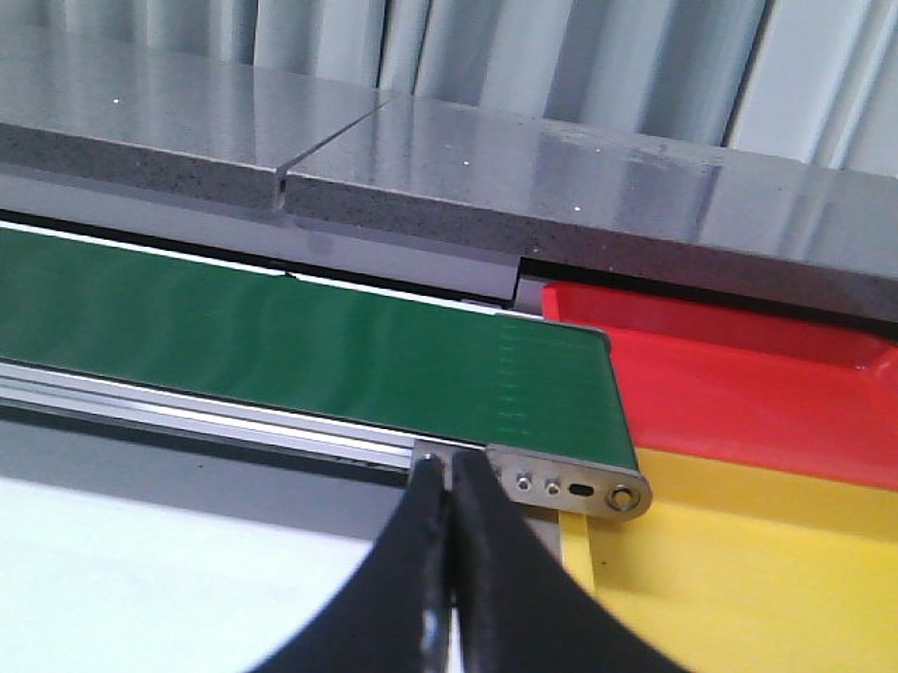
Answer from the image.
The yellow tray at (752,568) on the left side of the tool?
no
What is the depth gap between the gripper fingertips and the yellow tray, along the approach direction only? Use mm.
200
